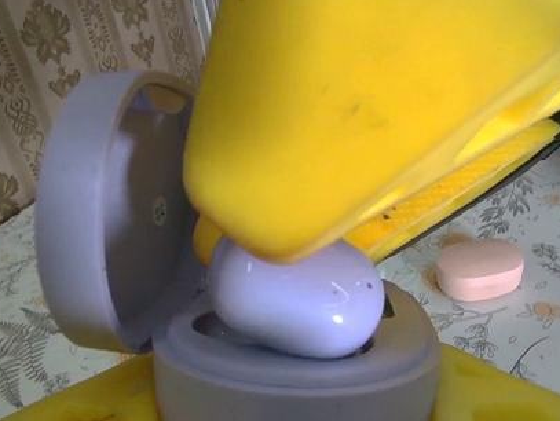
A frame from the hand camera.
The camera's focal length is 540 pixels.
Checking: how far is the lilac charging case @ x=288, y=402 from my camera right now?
It's about 5.7 centimeters away.
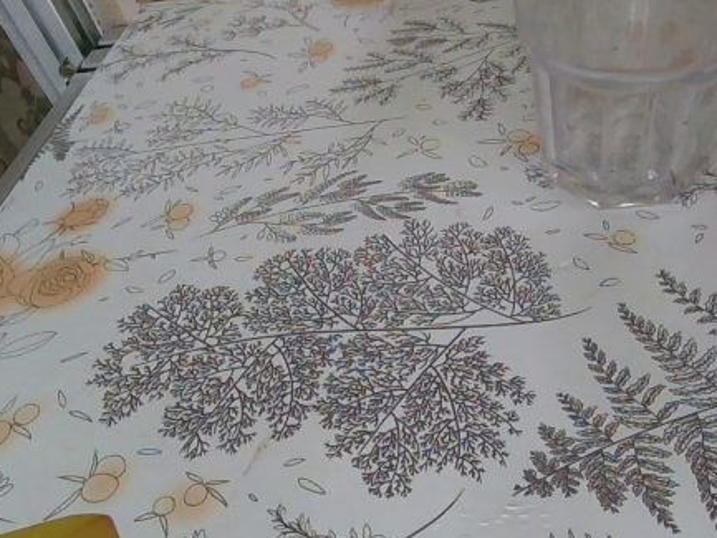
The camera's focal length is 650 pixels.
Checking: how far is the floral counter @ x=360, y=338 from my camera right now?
It's about 21.0 centimeters away.
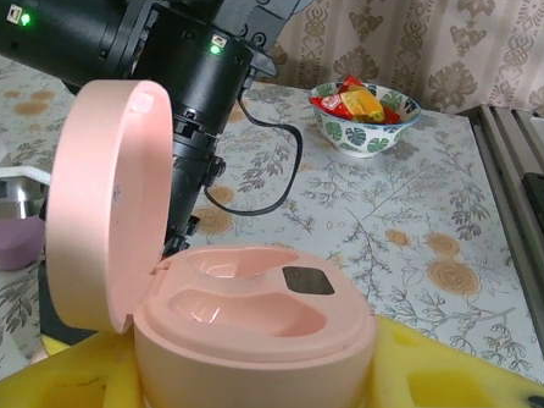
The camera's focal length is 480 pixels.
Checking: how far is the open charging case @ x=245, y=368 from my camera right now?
It's about 6.1 centimeters away.
